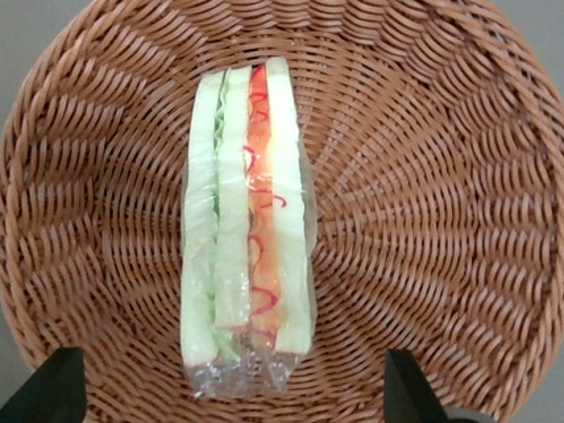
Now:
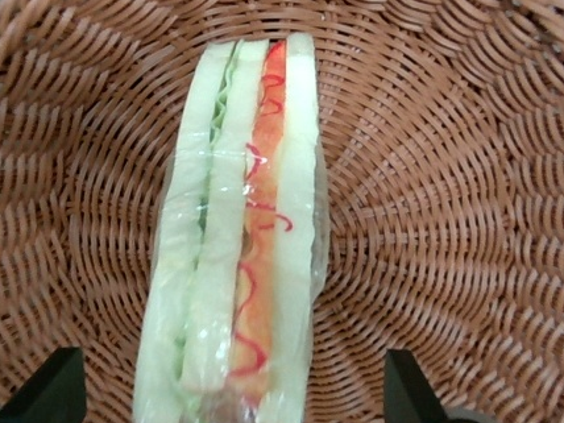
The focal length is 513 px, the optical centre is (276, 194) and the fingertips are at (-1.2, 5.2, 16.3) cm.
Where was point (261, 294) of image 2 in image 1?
[268, 253]
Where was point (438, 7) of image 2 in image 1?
[383, 24]
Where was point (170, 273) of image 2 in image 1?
[196, 247]
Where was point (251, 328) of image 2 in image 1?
[264, 279]
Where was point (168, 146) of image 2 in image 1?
[178, 163]
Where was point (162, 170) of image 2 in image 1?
[176, 183]
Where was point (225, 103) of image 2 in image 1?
[223, 118]
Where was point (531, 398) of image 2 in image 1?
[507, 335]
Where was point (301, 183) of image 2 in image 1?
[289, 171]
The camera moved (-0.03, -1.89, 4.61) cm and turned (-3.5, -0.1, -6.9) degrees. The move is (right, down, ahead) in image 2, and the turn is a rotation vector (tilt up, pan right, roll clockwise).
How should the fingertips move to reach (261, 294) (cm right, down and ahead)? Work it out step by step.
In image 1: (268, 253)
Lens distortion: small
Corrected for the turn = (268, 253) rotated by (3.5, 0.1, 6.9) degrees = (264, 220)
Disparity in y = 220 − 294 = -74 px
Pixels from centre = 220 − 194 = 26 px
Depth = (focal length × move down − pixels from centre × move ahead) ÷ disparity = (513 × (-1.89) − 26 × 4.61) ÷ (-74) = (-969.57 − 119.86) ÷ (-74) = -1089.43 ÷ (-74) = 14.7 cm
Right of the camera = (x − centre x) × depth ÷ focal length = (261 − 276) × 14.7 ÷ 513 = -0.4 cm
Down from the camera = (y − centre y) × depth ÷ focal length = (294 − 194) × 14.7 ÷ 513 = 2.9 cm
Offset = (right, down, depth) − fingertips = (-0.4, 2.9, 14.7) − (-1.2, 5.2, 16.3) = (0.8, -2.3, -1.6) cm
Between the fingers? no
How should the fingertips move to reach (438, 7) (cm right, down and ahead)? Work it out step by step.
In image 1: (383, 24)
Lens distortion: small
Corrected for the turn = (383, 24) rotated by (3.5, 0.1, 6.9) degrees = (408, 3)
Disparity in x = 408 − 438 = -30 px
Pixels from centre = 408 − 276 = 132 px
Depth = (focal length × move right − pixels from centre × move ahead) ÷ disparity = (513 × (-0.03) − 132 × 4.61) ÷ (-30) = (-15.39 − 608.52) ÷ (-30) = -623.91 ÷ (-30) = 20.8 cm
Right of the camera = (x − centre x) × depth ÷ focal length = (438 − 276) × 20.8 ÷ 513 = 6.6 cm
Down from the camera = (y − centre y) × depth ÷ focal length = (7 − 194) × 20.8 ÷ 513 = -7.6 cm
Offset = (right, down, depth) − fingertips = (6.6, -7.6, 20.8) − (-1.2, 5.2, 16.3) = (7.8, -12.8, 4.5) cm
Between the fingers? no
